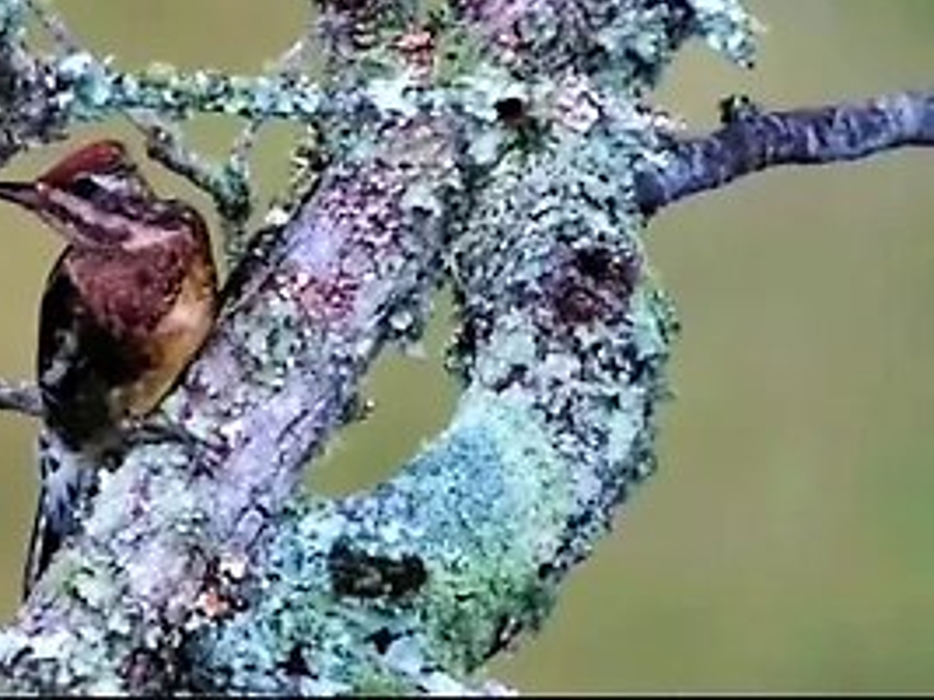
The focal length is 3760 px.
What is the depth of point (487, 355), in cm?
146.7
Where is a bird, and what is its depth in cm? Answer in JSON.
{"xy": [106, 323], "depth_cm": 145.9}
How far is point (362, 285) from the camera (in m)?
1.393
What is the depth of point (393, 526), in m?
1.389
